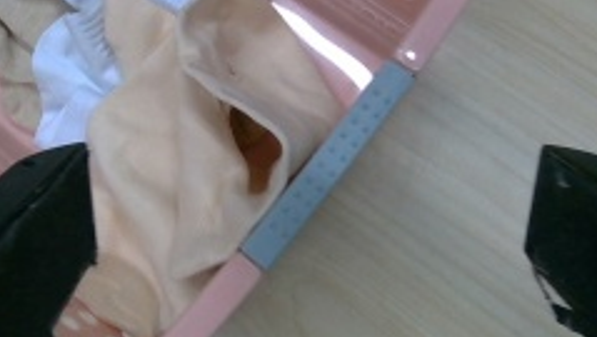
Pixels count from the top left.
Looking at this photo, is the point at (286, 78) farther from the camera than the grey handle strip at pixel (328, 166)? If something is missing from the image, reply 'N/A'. yep
